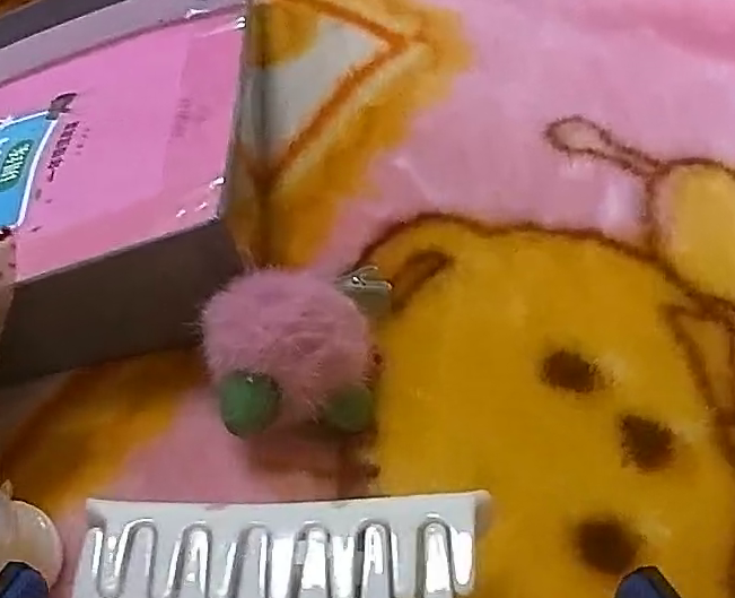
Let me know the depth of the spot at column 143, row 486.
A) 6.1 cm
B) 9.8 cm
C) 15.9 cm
C
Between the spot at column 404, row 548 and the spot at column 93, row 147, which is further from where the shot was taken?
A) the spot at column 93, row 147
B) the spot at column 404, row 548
A
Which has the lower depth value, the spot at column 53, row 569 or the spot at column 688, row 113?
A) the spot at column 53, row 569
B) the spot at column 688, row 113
A
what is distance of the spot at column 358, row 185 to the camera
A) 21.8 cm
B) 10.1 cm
A
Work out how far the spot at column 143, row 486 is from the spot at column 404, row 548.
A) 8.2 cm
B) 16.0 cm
A
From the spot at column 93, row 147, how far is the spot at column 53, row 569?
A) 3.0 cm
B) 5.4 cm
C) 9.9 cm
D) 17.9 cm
D
